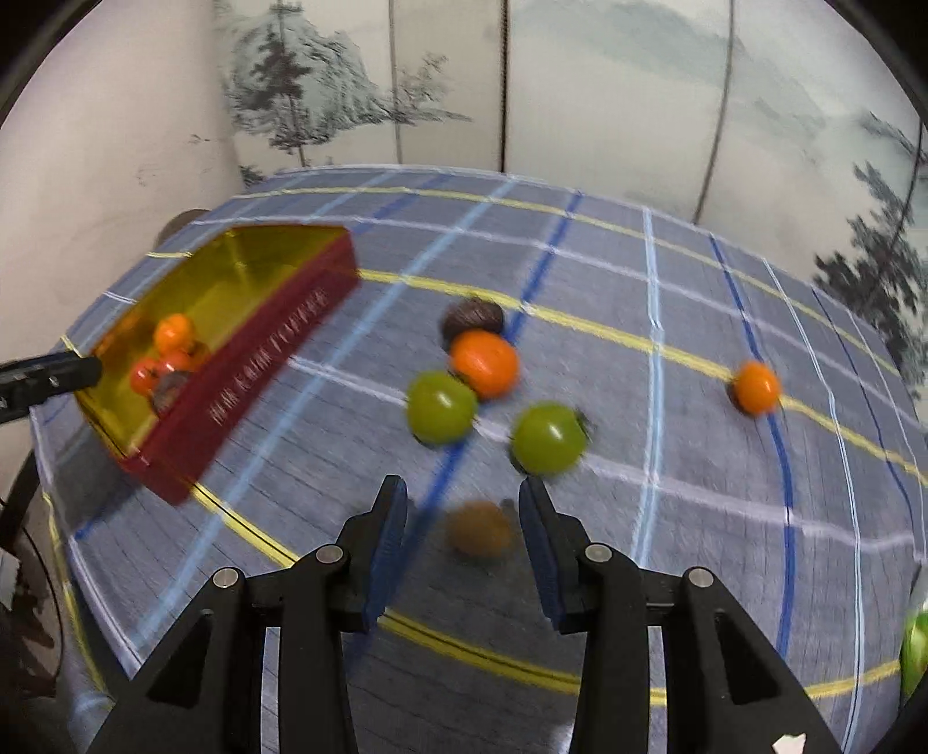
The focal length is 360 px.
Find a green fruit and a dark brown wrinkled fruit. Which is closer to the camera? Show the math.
Green fruit: pixel (439, 401), depth: about 16.4 cm
Dark brown wrinkled fruit: pixel (471, 312), depth: about 20.1 cm
Compare the depths: 16.4 < 20.1
Closer: green fruit
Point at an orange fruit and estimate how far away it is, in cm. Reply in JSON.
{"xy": [175, 333], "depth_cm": 21.5}
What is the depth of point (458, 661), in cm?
11.6
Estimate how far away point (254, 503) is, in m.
0.160
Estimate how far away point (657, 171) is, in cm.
59.9
